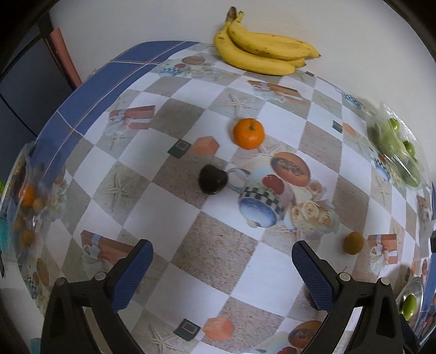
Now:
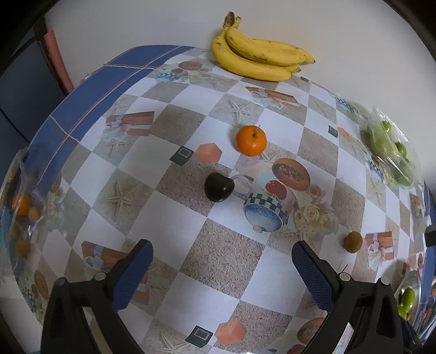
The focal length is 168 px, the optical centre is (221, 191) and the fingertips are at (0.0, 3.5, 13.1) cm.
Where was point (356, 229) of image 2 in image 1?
[358, 229]
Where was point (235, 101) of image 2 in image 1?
[236, 95]
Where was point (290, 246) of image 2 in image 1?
[286, 244]
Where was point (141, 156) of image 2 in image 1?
[140, 149]
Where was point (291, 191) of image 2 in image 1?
[290, 186]
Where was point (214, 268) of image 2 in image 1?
[205, 261]
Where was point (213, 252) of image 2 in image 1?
[204, 245]
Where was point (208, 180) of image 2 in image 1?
[202, 173]
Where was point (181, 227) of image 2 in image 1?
[175, 219]
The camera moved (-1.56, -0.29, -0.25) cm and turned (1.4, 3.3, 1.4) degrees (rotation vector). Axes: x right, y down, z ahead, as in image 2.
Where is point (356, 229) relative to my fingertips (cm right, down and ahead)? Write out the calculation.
Match in image 1: (358, 229)
Lens distortion: too large to triangulate
Estimated depth ≈ 17.0 cm
Right of the camera ≈ 18.7 cm
Down from the camera ≈ 5.2 cm
From the fingertips = (right, down, depth) − fingertips = (18.7, 5.2, 17.0) − (0.0, 3.5, 13.1) = (18.7, 1.7, 3.9) cm
Between the fingers? no
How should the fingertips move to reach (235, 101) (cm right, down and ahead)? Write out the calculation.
Match in image 1: (236, 95)
Lens distortion: large, but it mostly cancels out here
Without the rotation = (236, 95) rotated by (-1.4, -3.3, -1.4) degrees = (224, 100)
Shift in x = 224 − 235 = -11 px
Pixels from centre = 224 − 221 = 3 px
Depth = (focal length × move right − pixels from centre × move ahead) / shift = (168 × (-1.56) − 3 × (-0.25)) / (-11) = (-262.08 − (-0.75)) / (-11) = -261.33 / (-11) = 23.8 cm
Right of the camera ≈ 2.2 cm
Down from the camera ≈ -14.3 cm
From the fingertips = (right, down, depth) − fingertips = (2.2, -14.3, 23.8) − (0.0, 3.5, 13.1) = (2.2, -17.8, 10.7) cm
Between the fingers? no
